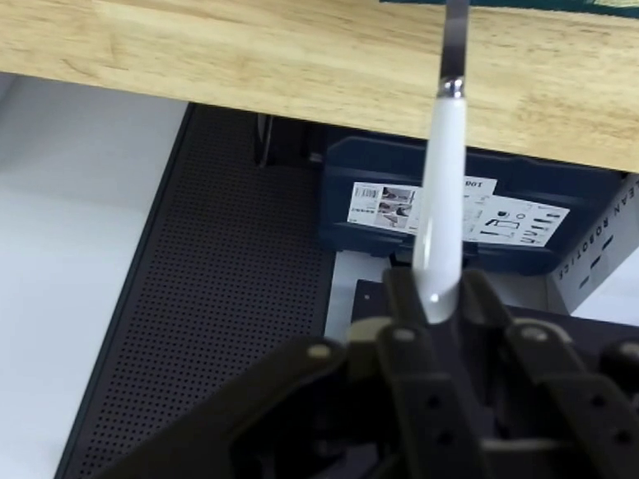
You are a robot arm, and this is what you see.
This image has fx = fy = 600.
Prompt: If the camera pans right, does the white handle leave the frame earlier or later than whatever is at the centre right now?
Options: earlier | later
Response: later

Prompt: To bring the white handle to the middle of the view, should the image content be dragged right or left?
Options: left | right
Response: left

